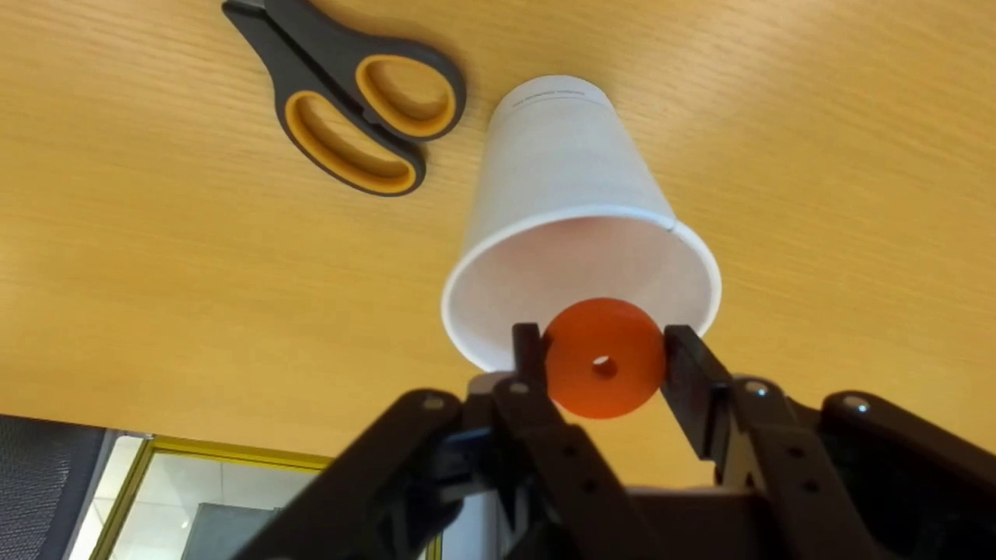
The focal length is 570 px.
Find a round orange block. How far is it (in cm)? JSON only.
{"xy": [604, 381], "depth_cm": 17.1}
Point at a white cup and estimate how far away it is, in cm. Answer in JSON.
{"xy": [556, 156], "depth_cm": 18.1}
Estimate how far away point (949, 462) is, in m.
0.100
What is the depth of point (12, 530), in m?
0.436
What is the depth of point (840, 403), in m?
0.119
